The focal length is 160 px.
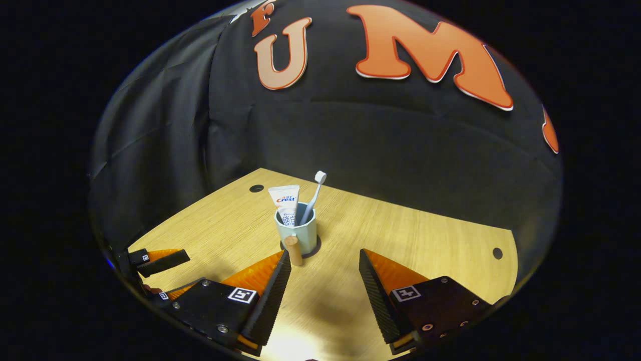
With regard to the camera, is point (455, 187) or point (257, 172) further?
point (257, 172)

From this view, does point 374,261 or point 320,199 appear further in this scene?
point 320,199

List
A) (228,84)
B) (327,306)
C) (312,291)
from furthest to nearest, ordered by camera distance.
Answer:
(228,84) > (312,291) > (327,306)

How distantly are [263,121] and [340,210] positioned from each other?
0.464 m

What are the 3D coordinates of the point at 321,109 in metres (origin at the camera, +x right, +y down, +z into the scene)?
(-0.001, -0.234, 0.395)

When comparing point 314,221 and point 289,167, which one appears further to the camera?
point 289,167

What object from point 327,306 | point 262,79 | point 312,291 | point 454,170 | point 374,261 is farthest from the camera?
point 262,79

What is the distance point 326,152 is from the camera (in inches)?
19.24

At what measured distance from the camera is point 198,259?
27.2 cm

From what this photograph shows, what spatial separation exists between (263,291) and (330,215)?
414mm

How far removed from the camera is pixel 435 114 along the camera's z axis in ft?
0.811

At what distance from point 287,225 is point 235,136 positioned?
2.165ft

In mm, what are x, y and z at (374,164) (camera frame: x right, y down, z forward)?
(144, -66, 425)

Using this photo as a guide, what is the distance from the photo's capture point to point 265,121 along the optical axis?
1.752ft

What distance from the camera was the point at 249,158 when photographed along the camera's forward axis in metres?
0.741

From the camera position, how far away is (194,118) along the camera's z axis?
19.96 inches

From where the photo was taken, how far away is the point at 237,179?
0.773 meters

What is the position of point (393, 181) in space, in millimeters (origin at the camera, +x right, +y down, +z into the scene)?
(204, -13, 427)

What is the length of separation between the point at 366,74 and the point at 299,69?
0.194 metres

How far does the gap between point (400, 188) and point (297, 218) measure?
0.307 meters

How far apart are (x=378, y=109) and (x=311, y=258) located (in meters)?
0.415

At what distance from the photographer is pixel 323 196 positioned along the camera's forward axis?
0.582m

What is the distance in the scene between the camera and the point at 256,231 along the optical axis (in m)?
0.401
